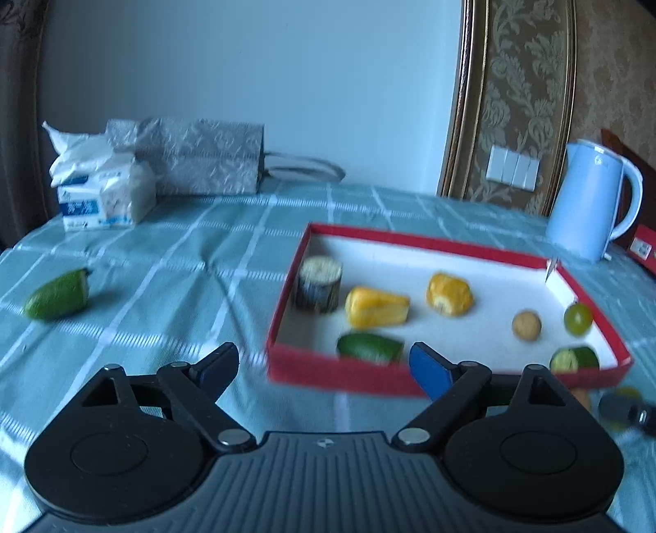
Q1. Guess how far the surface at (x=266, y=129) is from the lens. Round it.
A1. approx. 0.67 meters

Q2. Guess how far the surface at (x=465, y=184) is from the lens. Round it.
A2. approx. 0.69 meters

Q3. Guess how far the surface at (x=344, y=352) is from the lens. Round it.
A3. approx. 0.19 meters

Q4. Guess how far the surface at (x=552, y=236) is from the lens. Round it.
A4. approx. 0.51 meters

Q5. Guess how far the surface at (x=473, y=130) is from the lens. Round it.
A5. approx. 0.62 meters

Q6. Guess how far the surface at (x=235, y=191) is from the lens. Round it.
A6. approx. 0.46 meters

